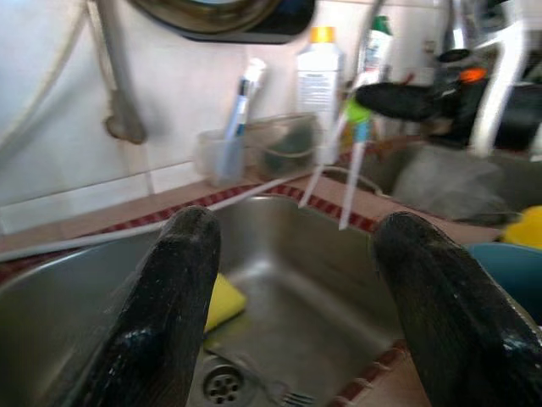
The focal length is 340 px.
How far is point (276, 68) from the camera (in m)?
0.596
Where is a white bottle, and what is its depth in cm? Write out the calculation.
Position in the image: (320, 63)
Opposite edges: (319, 123), (321, 27)
Size in the image = sqrt((321 - 319)^2 + (123 - 27)^2) = 96 px
Physical size: about 15.2 cm
Distance = focal length * physical size / size in the image = 340 * 15.2 / 96 = 53.8 cm
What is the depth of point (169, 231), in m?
0.083
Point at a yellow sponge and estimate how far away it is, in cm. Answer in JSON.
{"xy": [229, 301], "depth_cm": 49.3}
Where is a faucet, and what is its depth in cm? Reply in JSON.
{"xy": [489, 105], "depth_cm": 23.9}
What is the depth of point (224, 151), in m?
0.507
